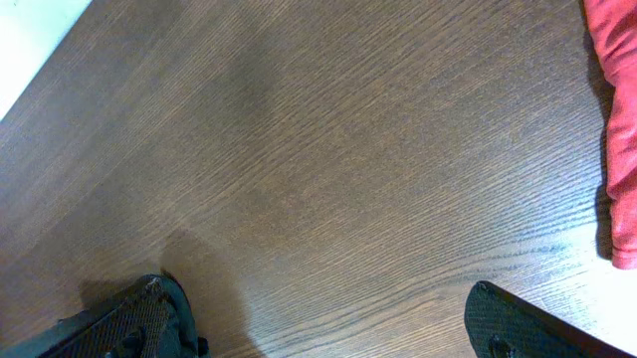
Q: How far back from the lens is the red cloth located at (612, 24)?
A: That's 198 mm.
